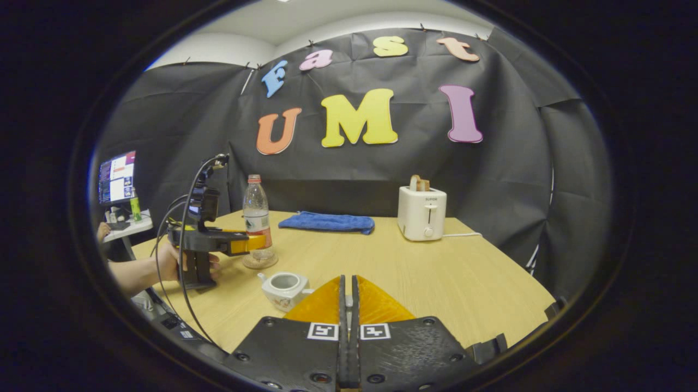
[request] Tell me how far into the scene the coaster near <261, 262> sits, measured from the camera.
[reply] 14.0 in
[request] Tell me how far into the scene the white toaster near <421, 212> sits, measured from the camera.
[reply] 18.6 in
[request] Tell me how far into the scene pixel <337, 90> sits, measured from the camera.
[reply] 29.1 in
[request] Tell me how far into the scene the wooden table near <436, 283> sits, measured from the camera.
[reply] 10.8 in
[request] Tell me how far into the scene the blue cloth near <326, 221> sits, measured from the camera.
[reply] 25.7 in
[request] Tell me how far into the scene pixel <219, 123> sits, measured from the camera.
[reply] 34.3 in
